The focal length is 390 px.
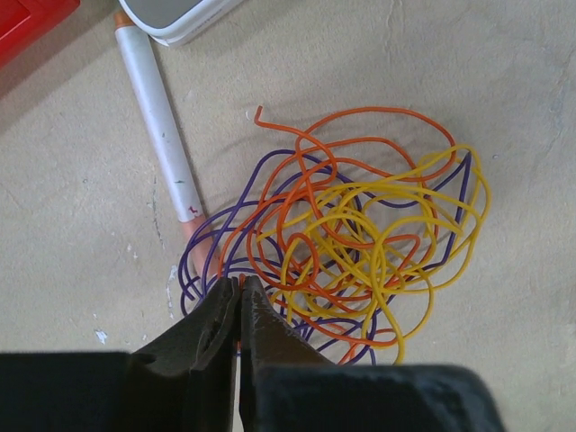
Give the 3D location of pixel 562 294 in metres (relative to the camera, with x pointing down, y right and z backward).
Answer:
(0.045, 0.155, -0.228)

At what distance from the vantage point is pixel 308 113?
18.3 centimetres

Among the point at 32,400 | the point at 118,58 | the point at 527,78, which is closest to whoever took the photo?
the point at 32,400

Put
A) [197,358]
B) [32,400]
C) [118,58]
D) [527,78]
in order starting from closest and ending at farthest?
[32,400], [197,358], [118,58], [527,78]

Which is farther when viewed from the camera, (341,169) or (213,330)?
(341,169)

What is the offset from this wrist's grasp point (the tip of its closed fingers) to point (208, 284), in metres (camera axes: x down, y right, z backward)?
(0.009, -0.023, -0.049)

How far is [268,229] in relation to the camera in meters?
0.194

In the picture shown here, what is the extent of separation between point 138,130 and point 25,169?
2.24 inches

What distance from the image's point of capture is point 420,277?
0.204 metres

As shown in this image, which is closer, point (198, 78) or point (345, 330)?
point (198, 78)

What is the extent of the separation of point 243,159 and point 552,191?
16.1 centimetres

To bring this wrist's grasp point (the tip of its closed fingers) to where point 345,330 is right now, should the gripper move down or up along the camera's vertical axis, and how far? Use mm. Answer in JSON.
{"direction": "down", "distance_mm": 38}

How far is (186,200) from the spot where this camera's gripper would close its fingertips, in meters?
0.053

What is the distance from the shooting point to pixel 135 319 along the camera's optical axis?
20.0 cm

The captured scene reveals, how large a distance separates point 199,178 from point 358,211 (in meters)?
0.080

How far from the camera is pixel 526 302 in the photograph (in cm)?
22.7

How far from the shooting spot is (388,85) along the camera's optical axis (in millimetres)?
184

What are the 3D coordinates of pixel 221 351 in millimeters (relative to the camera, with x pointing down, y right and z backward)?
(28, -14, -79)

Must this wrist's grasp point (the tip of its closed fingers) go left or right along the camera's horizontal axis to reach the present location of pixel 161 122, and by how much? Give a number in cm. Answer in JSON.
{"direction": "left", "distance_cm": 3.7}

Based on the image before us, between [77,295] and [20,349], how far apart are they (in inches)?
1.86

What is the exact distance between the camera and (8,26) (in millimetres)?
128

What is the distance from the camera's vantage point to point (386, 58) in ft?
0.594

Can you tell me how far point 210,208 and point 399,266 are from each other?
0.102 meters

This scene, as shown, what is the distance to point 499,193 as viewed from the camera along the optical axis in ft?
0.676

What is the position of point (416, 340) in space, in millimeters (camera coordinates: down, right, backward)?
(71, 73, -225)

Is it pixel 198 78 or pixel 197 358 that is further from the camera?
pixel 198 78

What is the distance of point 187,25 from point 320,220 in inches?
3.91
